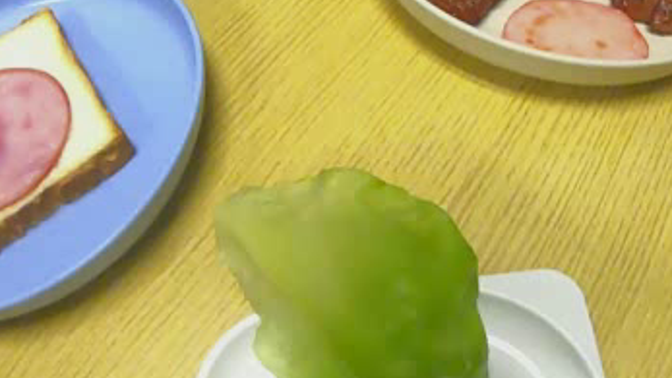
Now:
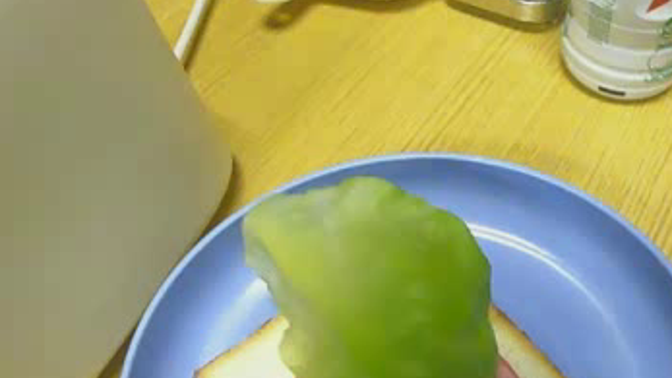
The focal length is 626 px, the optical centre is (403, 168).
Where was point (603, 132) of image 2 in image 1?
out of view
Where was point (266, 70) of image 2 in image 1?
out of view
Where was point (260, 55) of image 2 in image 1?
out of view
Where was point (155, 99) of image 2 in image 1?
out of view
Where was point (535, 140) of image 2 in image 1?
out of view
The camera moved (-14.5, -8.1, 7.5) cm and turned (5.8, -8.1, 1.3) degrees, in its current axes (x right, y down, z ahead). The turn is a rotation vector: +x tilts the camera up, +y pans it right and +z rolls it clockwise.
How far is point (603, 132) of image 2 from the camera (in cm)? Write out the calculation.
In image 1: out of view, so can't triangulate
Estimated depth ≈ 27.0 cm
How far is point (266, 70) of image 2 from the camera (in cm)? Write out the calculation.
In image 1: out of view, so can't triangulate
Estimated depth ≈ 31.2 cm
